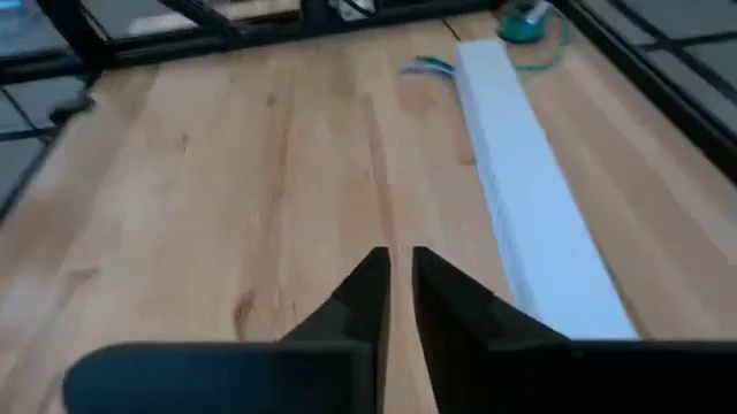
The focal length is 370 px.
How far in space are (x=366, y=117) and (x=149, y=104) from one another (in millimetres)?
319

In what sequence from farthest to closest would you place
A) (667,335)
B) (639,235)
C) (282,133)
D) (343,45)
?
(343,45) > (282,133) > (639,235) > (667,335)

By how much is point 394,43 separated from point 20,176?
51.6 centimetres

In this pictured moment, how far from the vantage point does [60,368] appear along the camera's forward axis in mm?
292

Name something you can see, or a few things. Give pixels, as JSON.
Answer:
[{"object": "thin grey-green cables", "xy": [428, 67]}]

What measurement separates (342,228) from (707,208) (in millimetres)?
318

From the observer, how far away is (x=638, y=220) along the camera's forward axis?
320 mm

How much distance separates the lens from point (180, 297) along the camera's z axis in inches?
12.68

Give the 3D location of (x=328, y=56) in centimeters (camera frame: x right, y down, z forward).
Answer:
(-6.0, -22.2, 54.8)

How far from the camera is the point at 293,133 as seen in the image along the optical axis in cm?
44.5

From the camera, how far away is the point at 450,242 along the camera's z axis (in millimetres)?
326

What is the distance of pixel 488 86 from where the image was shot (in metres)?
0.392

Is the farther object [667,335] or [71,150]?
[71,150]

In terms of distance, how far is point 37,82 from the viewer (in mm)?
607

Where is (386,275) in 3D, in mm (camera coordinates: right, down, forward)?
(4, 16, 87)

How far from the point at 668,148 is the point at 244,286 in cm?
42.5

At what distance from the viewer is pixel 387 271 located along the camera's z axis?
0.288 ft

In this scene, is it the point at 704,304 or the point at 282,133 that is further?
the point at 282,133
